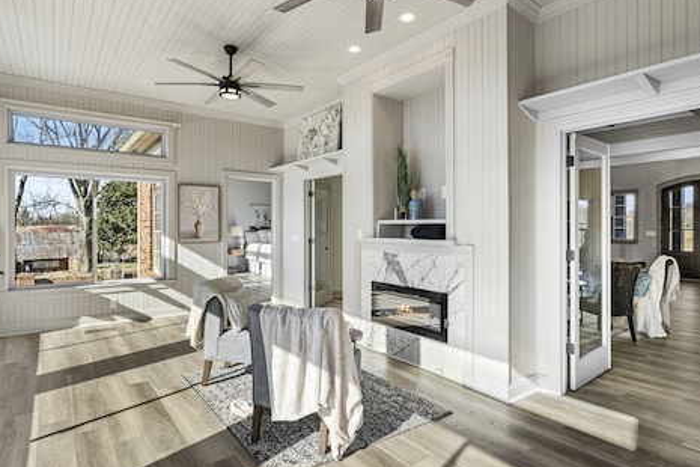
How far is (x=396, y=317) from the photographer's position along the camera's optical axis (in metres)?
4.43

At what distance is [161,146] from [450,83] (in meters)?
4.48

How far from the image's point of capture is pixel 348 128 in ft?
16.5

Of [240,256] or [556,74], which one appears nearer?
[556,74]

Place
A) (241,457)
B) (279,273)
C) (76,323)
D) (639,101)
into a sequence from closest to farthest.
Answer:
(241,457) < (639,101) < (76,323) < (279,273)

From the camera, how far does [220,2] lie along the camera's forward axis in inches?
137

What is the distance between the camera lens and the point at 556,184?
3568 millimetres

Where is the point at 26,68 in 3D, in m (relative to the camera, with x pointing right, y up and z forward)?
(-3.81, 1.94, 4.90)

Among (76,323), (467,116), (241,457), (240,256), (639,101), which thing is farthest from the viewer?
(240,256)

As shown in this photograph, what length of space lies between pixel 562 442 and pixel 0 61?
21.3 feet

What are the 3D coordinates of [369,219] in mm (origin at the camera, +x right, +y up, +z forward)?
(210, 160, 4706)

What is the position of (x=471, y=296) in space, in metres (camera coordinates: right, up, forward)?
(1.02, -0.52, 3.65)

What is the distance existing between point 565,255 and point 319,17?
9.51ft

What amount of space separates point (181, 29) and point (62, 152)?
2.85 meters

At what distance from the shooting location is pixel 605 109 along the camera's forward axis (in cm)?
322

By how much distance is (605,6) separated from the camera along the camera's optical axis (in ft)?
10.8

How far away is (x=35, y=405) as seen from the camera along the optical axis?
3.19 meters

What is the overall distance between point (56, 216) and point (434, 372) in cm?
527

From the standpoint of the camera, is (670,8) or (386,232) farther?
(386,232)

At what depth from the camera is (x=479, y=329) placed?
360 centimetres

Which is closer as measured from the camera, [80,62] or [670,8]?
[670,8]

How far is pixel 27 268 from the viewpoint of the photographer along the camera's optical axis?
17.9ft

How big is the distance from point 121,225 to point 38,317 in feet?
5.09
